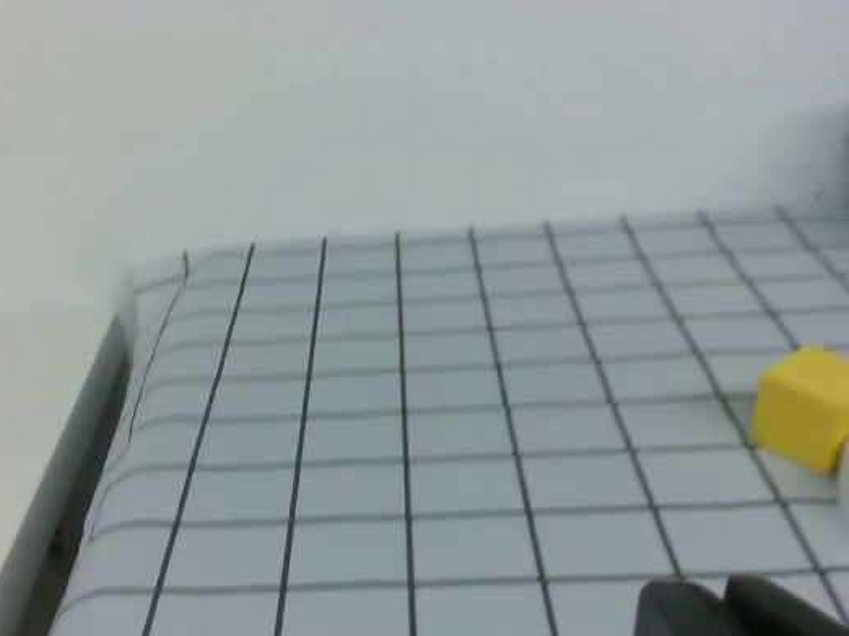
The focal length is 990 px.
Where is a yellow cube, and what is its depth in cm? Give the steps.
Location: (804, 391)
Opposite edges: (795, 461), (813, 347)
Size in the image = sqrt((813 - 795)^2 + (461 - 347)^2) = 115 px
Actual size ≈ 4.9 cm
Distance = focal length * actual size / size in the image = 990 * 4.9 / 115 = 42.2 cm
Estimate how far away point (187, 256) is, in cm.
65.0
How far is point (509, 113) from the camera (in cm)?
60.8
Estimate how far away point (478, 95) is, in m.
0.60
